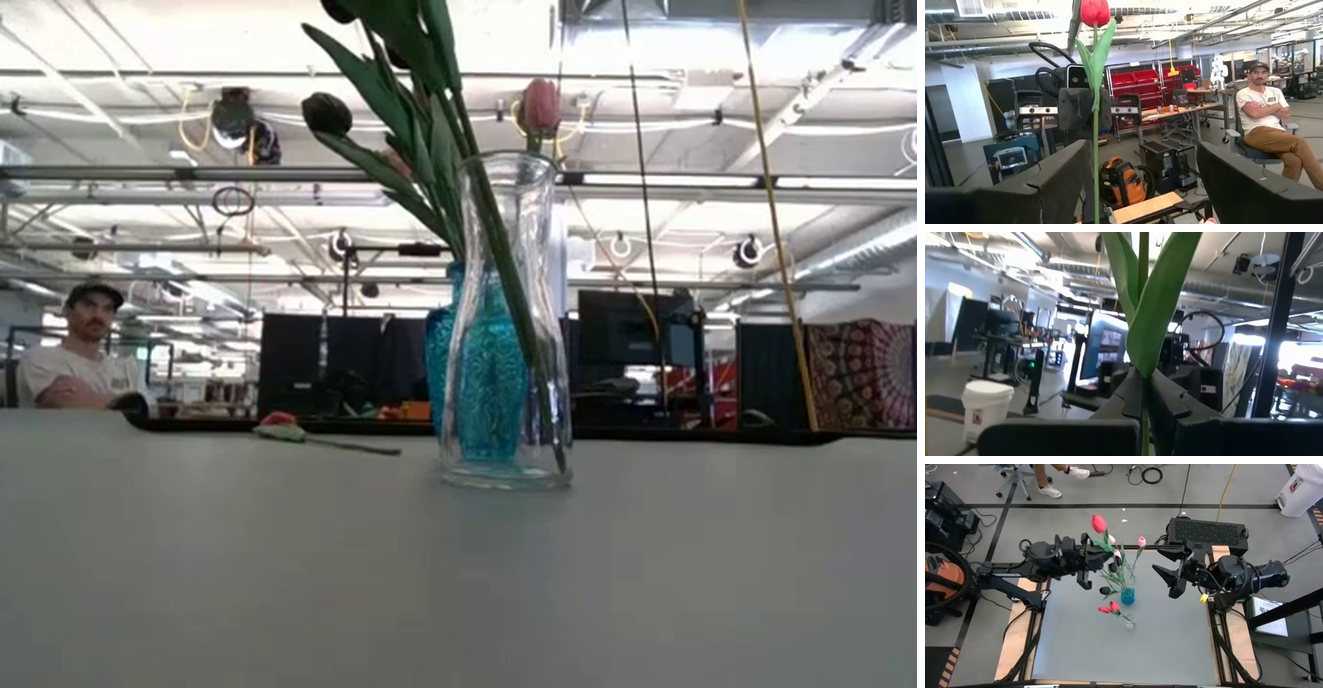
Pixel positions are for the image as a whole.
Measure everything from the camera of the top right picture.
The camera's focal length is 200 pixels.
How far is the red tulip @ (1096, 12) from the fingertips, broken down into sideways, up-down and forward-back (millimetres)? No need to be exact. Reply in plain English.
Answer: Go 44 mm left, 83 mm up and 158 mm forward.
